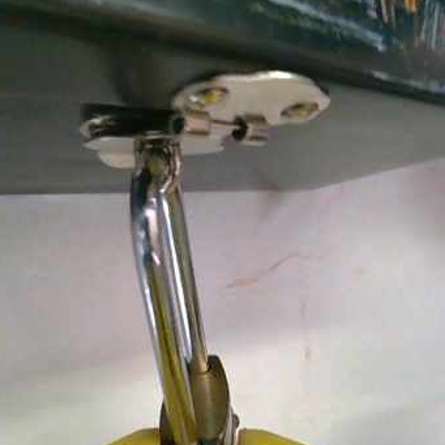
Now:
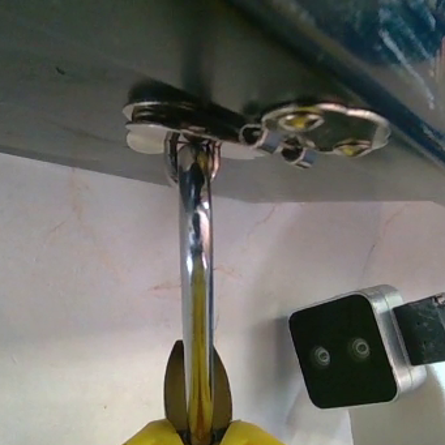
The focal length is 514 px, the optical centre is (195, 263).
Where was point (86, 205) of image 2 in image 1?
hidden
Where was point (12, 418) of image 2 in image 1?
[110, 428]
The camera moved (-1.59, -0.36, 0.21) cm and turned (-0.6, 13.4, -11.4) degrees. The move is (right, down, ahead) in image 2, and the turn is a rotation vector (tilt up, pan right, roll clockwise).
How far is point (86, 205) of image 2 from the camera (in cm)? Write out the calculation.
In image 1: hidden, so can't triangulate
Estimated depth ≈ 13.2 cm
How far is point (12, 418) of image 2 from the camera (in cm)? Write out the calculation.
In image 1: (110, 428)
Lens distortion: small
With the camera's turn undone = (110, 428) rotated by (0.6, -13.4, 11.4) degrees = (-54, 401)
Disparity in x = -54 − 12 = -66 px
Pixels from centre = -54 − 195 = -249 px
Depth = (focal length × move right − pixels from centre × move ahead) ÷ disparity = (514 × (-1.59) − (-249) × 0.21) ÷ (-66) = (-817.26 − (-52.29)) ÷ (-66) = -764.97 ÷ (-66) = 11.6 cm
